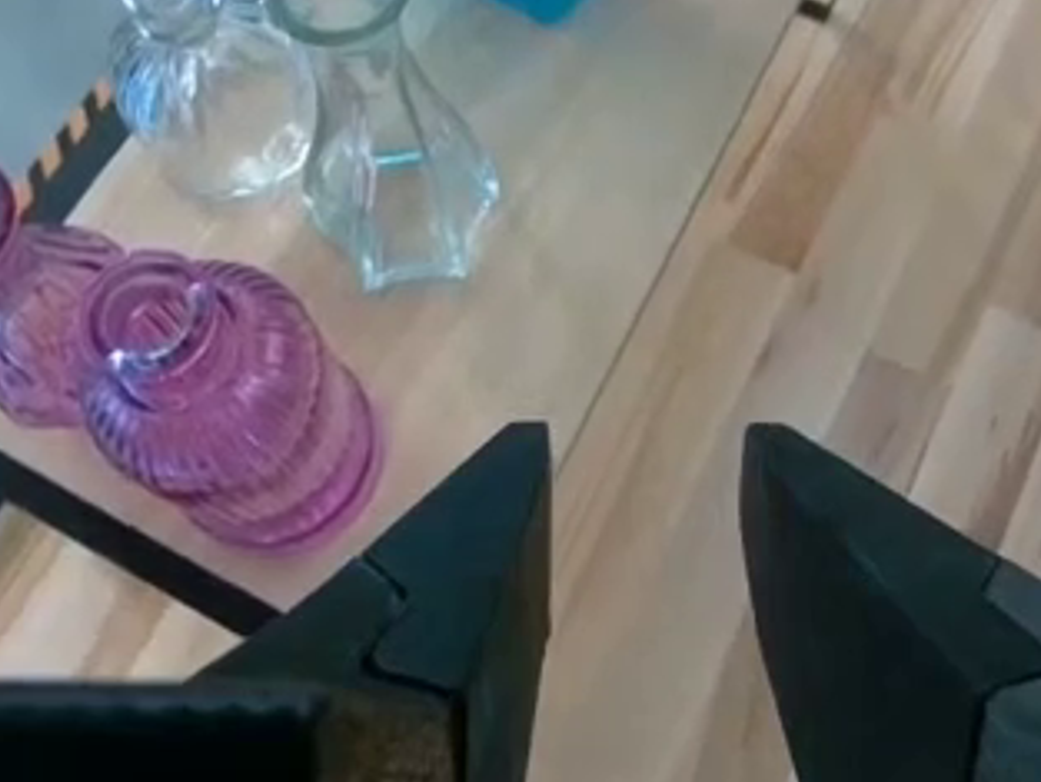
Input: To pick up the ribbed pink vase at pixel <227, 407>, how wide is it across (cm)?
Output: around 5.5 cm
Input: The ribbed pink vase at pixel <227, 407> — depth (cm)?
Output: around 25.0 cm
